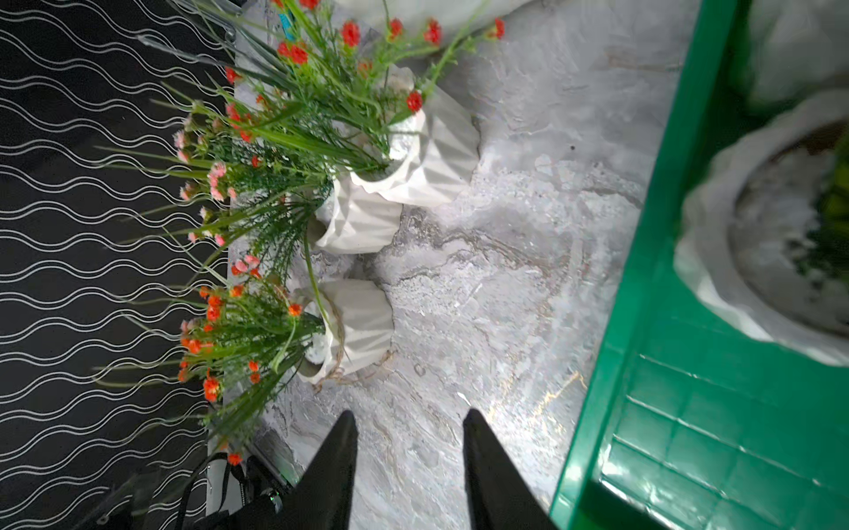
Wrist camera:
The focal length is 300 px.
- After turning the image 90 degrees clockwise, is the potted gypsophila located at [762, 251] below or above the red blossom located at [349, 30]? Answer in JSON.
- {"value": "below"}
- To shift the view from the potted gypsophila located at [762, 251] toward the red blossom located at [349, 30], should the camera pan right or left? Answer in JSON.
- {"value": "left"}
- Scanning the photo from top to bottom, do you reach the red blossom located at [349, 30] before the potted gypsophila located at [762, 251]? Answer in JSON.
- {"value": "yes"}
